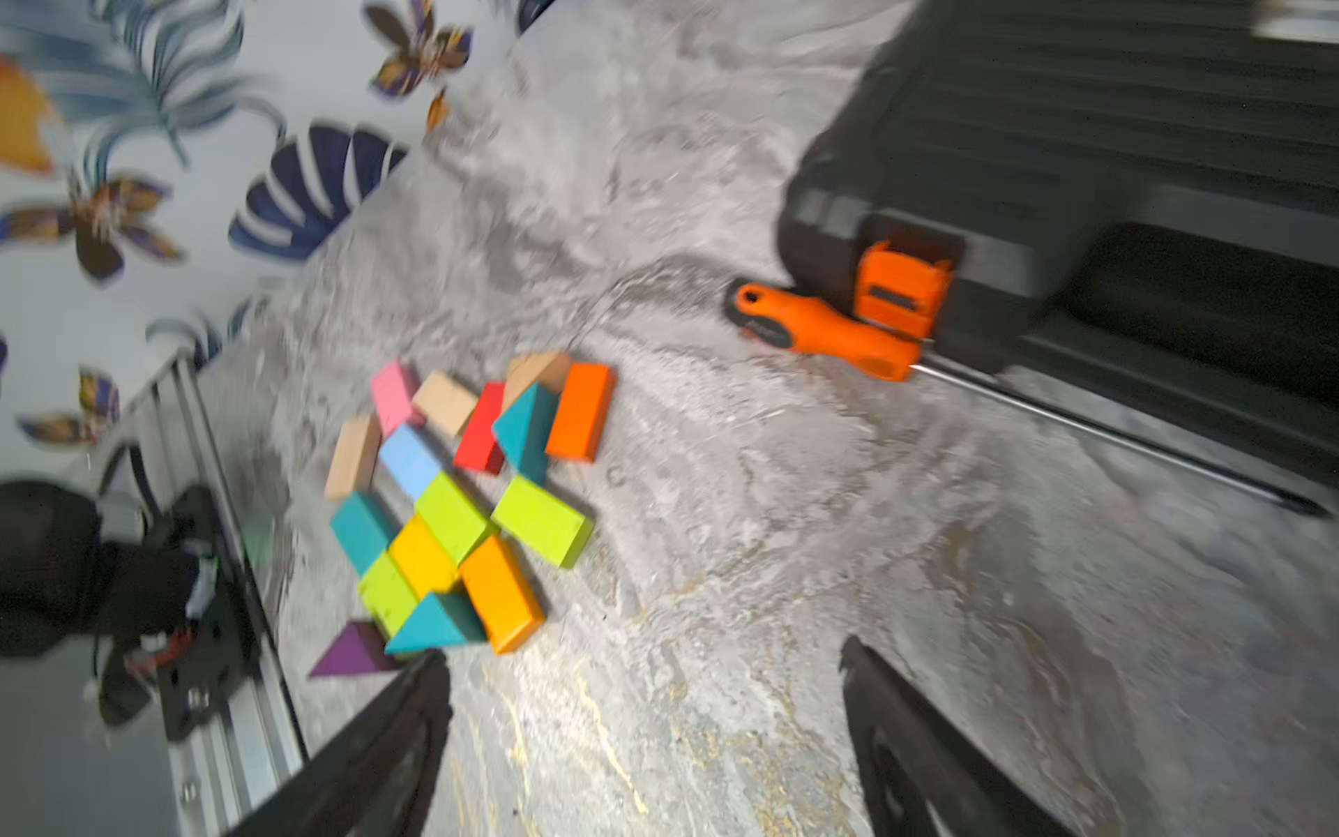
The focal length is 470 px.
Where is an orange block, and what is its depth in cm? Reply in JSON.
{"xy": [499, 591], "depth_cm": 27.2}
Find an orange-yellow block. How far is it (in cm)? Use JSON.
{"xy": [583, 408], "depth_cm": 30.4}
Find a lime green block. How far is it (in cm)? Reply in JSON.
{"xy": [537, 518], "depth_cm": 28.3}
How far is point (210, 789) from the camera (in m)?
0.298
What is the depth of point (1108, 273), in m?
0.194
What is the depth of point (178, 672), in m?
0.329
